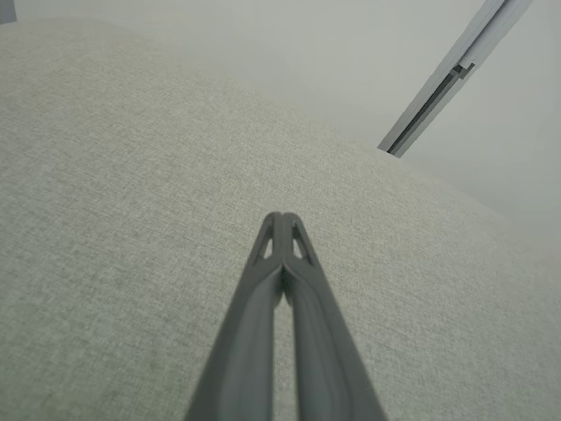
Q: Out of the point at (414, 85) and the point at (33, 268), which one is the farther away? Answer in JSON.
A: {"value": "point at (414, 85)"}
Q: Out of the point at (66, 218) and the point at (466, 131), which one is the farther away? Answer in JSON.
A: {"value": "point at (466, 131)"}
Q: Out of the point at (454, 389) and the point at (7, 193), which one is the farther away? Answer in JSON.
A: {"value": "point at (454, 389)"}
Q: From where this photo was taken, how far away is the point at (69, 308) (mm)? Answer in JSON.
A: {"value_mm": 131}
